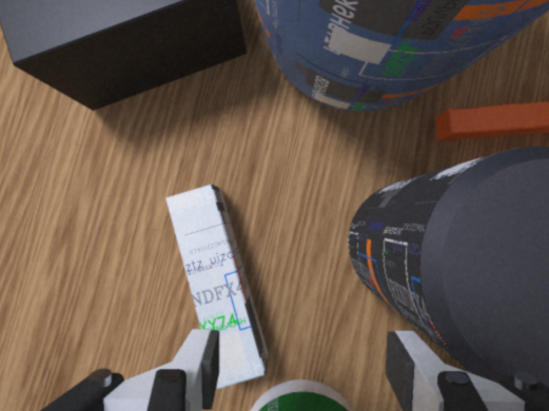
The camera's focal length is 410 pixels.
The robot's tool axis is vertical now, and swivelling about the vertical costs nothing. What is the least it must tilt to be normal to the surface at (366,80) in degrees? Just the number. 87
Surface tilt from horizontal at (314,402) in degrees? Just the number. 90
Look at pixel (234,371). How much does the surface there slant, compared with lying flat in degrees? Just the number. 0
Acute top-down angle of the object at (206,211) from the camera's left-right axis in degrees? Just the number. 73
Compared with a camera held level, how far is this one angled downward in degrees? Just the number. 88
